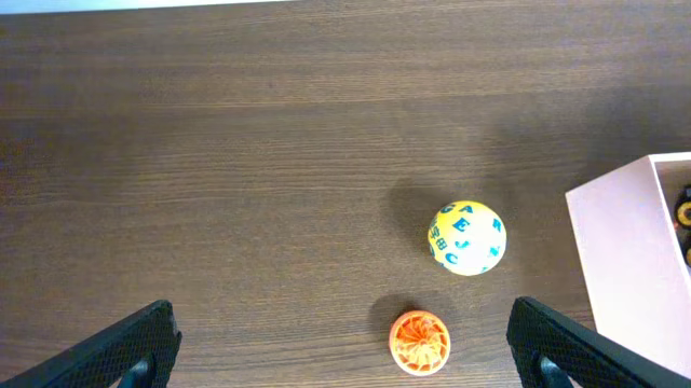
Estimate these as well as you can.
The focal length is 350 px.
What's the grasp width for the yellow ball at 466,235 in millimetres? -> 62
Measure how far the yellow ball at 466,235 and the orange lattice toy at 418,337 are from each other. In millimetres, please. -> 97
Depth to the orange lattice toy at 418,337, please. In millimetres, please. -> 299
